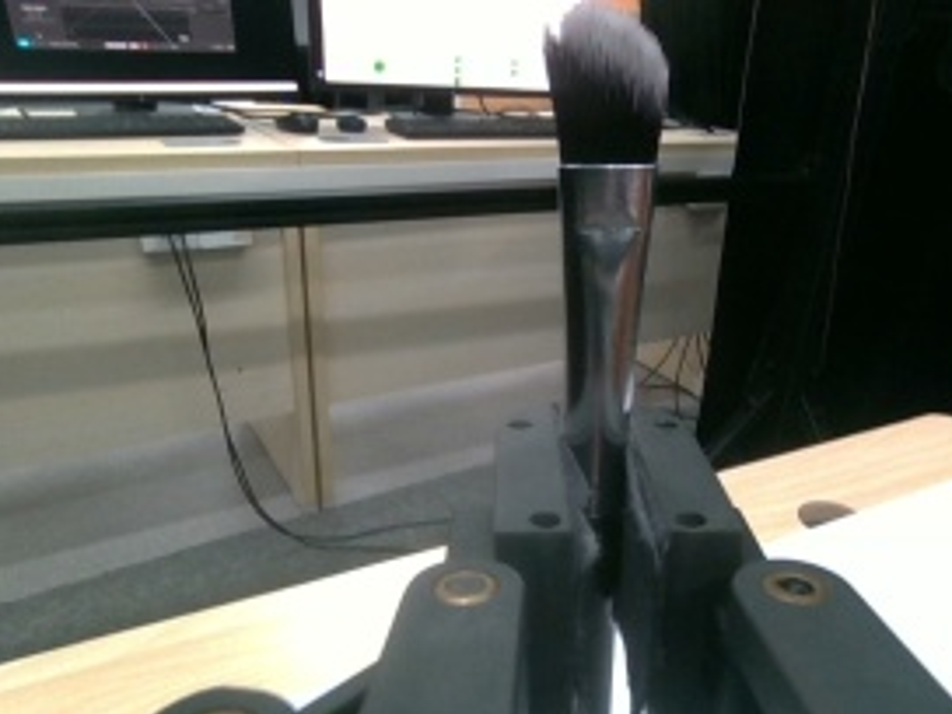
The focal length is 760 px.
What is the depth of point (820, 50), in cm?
128.4
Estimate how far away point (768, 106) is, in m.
1.285
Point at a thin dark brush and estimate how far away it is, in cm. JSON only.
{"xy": [603, 57], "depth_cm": 8.0}
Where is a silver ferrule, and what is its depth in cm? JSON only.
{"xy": [603, 190], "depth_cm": 8.2}
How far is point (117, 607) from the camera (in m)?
1.331
